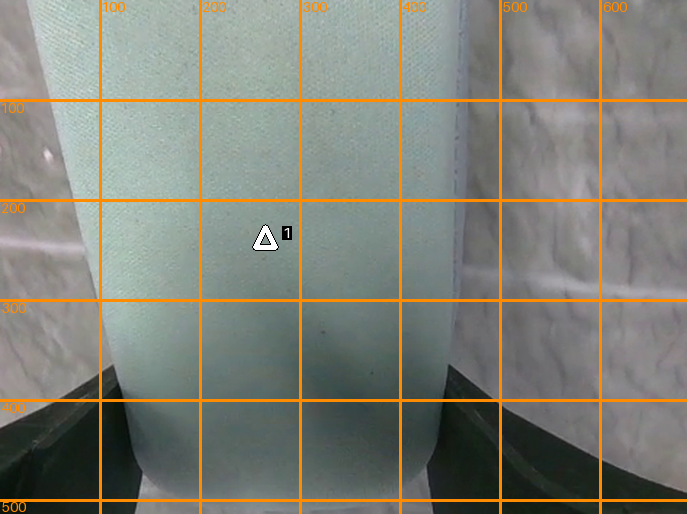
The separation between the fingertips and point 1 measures 5.5 centimetres.
